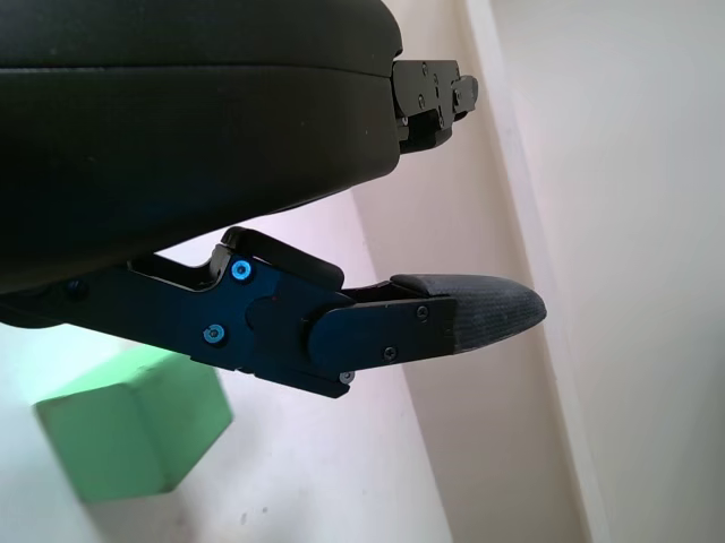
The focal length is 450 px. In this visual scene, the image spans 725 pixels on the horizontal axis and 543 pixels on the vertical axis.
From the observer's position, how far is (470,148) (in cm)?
50.0

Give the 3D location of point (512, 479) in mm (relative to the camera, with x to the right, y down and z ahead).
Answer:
(209, 293, 610)

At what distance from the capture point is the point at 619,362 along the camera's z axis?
603mm

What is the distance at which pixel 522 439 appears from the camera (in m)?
0.592

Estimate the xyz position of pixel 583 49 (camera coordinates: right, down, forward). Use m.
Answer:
(0.267, -0.263, 0.529)

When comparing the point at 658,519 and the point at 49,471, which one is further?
the point at 658,519

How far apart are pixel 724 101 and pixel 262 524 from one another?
25.62 inches

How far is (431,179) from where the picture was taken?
51.5cm

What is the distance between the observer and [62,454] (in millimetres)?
155

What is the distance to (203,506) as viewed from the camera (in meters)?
0.219

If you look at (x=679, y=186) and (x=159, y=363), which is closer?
(x=159, y=363)

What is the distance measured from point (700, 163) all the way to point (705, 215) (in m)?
0.065

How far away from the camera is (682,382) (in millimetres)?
597

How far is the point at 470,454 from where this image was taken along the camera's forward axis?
1.998 feet

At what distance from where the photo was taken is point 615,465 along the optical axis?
25.03 inches

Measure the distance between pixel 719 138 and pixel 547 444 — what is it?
1.426 ft

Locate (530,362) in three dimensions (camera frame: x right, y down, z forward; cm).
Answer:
(21.5, 12.1, 56.2)

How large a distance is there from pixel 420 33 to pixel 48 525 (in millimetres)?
510

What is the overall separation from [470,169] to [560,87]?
0.541 ft

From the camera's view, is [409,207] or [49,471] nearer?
[49,471]
